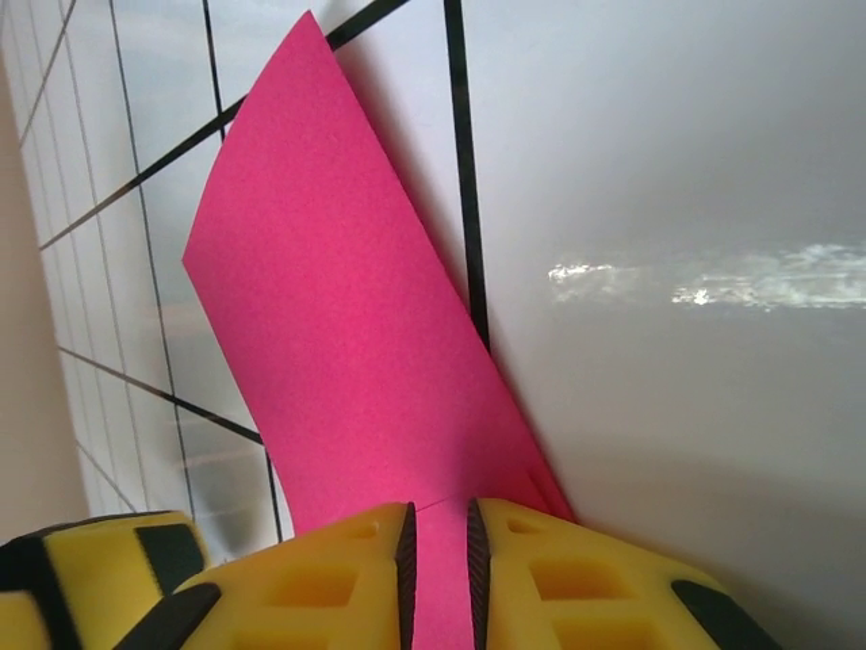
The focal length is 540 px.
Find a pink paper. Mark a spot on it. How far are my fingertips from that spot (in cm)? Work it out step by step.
Where the fingertips would meet: at (444, 528), depth: about 9.3 cm
Pink paper: at (380, 402), depth: about 10.9 cm
Forward = object depth - fingertip depth = 10.9 - 9.3 = 1.6 cm
Right of the fingertips: about -1.3 cm
Down from the fingertips: about -2.0 cm
Straight-line distance = sqrt(forward^2 + right^2 + down^2) = sqrt(1.6^2 + (-1.3)^2 + (-2.0)^2) = 2.9 cm
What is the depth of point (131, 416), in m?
0.325
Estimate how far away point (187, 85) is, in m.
0.175
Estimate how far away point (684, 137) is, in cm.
6.3
